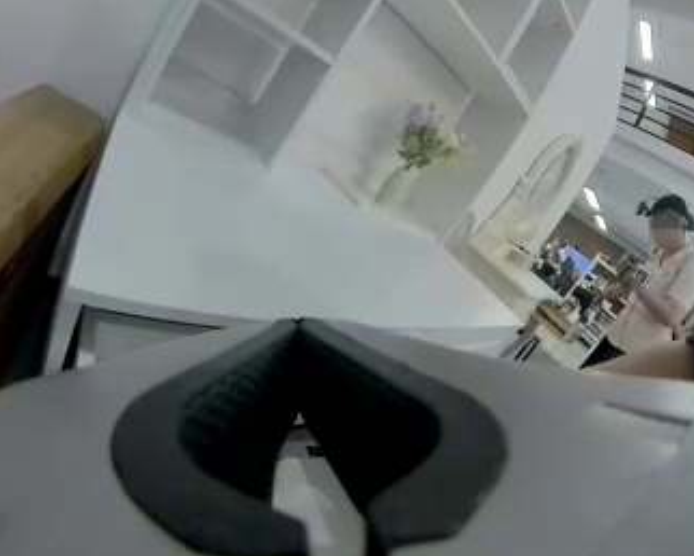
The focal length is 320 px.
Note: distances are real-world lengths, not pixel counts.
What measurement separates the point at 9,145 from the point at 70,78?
0.33 m

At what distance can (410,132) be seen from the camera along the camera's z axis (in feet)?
2.67

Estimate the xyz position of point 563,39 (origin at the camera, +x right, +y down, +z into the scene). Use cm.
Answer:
(75.3, -70.2, 78.5)

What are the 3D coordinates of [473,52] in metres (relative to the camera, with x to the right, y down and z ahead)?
(0.354, -0.555, 0.689)

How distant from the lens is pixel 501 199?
67.48 inches

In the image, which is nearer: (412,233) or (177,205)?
(177,205)

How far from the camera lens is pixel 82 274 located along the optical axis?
0.625 ft

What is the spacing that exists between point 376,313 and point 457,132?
0.93m

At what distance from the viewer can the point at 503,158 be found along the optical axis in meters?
0.97

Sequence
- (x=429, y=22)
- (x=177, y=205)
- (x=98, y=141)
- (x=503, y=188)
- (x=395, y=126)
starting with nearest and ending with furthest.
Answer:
(x=177, y=205), (x=98, y=141), (x=429, y=22), (x=395, y=126), (x=503, y=188)

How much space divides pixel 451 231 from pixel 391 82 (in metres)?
0.53

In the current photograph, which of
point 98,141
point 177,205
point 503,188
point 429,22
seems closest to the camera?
point 177,205

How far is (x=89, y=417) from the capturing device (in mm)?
56

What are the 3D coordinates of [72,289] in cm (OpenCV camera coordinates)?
(-18.0, 2.1, 18.0)

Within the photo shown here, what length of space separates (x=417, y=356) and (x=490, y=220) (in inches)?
75.37

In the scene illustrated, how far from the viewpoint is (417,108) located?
80.6cm

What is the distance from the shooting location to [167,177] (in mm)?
350

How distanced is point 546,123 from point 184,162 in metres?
1.81

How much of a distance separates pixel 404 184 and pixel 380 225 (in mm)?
216

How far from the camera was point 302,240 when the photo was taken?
470mm

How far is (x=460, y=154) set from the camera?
0.90 meters

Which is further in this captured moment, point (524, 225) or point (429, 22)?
point (524, 225)

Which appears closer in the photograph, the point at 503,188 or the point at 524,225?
the point at 503,188
